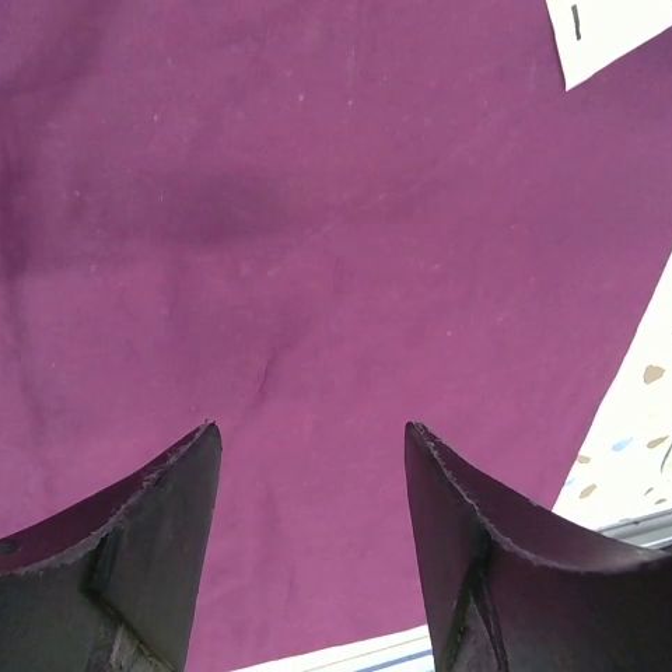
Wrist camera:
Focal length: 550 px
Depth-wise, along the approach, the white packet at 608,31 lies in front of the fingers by fourteen centimetres.
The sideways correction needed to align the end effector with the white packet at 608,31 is eleven centimetres right.
